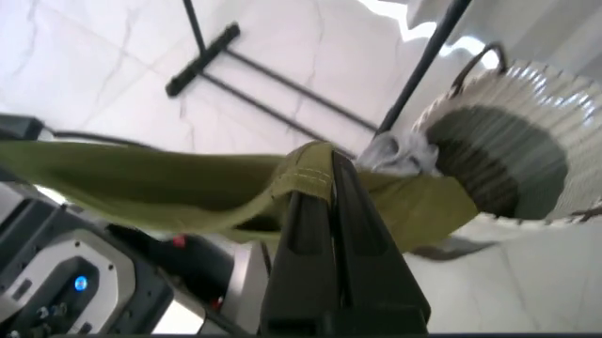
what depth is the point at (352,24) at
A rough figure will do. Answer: 127 centimetres
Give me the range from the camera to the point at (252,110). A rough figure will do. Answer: 110 centimetres
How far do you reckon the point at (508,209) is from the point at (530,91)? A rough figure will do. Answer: 33 centimetres
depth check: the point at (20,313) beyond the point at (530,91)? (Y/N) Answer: N
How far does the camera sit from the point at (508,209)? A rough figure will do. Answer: 84 centimetres
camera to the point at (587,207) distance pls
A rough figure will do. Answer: 52 centimetres
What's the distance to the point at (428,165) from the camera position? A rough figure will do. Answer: 52 centimetres
